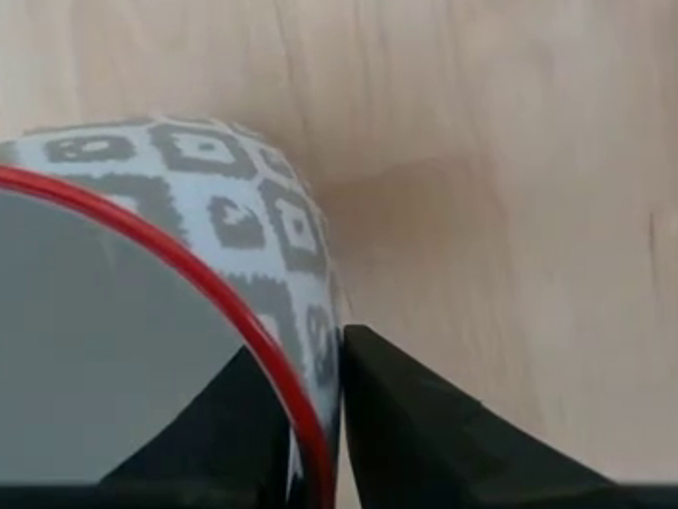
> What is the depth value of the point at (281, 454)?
7.1 cm
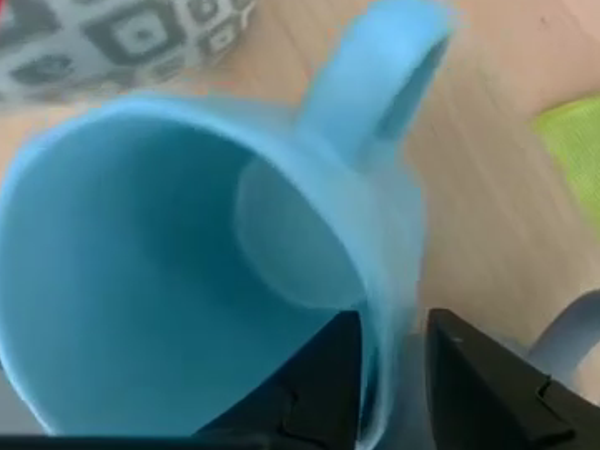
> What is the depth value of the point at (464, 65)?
16.4 cm
